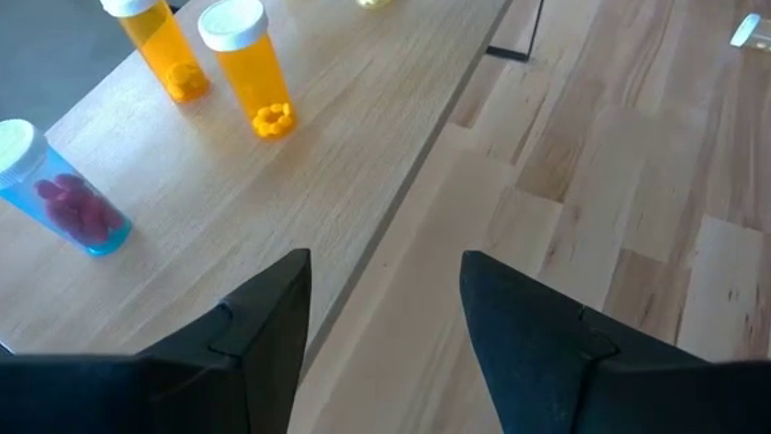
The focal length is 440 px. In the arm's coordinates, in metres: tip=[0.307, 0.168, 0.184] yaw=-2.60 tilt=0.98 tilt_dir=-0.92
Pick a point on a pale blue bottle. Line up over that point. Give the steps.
Pale blue bottle: pixel (42, 191)
Going straight down, the gripper lands at: (422, 410)
Error right in the image ~ -0.122 m
Error up in the image ~ 0.041 m
Image right, in the arm's axes = (cos(yaw), sin(yaw)) = (cos(-2.60), sin(-2.60)) = (-0.857, -0.516)
Image up, in the arm's axes = (-sin(yaw), cos(yaw)) = (0.516, -0.857)
Move = error right * image right + error up * image up = -0.122 * (-0.857, -0.516) + 0.041 * (0.516, -0.857) = (0.126, 0.028) m
Target = tip + move = (0.307, 0.168) + (0.126, 0.028) = (0.433, 0.196) m
Length of the move = sqrt(0.126**2 + 0.028**2) = 0.129 m
Already lined up (within 0.02 m)? 0.129 >= 0.02, so no
